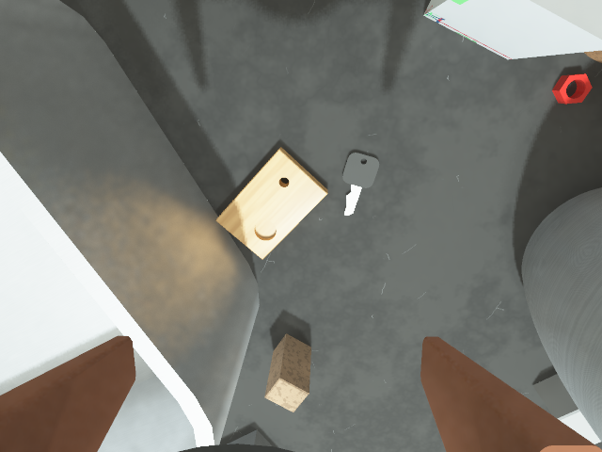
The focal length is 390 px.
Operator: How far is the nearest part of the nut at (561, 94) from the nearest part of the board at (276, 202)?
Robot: Approx. 15.2 cm.
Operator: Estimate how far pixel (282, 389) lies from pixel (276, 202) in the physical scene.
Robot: Approx. 13.0 cm.
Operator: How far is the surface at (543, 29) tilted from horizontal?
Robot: Approx. 90°.
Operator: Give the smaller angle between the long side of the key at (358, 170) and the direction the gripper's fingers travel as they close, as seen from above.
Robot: Approx. 75°.
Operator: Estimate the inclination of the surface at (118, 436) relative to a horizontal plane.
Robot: Approx. 90°.
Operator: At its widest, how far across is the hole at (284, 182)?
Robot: Approx. 0.7 cm.
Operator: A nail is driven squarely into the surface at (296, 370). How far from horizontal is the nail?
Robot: Approx. 0°.
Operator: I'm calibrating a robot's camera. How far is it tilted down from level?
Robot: Approx. 69°.
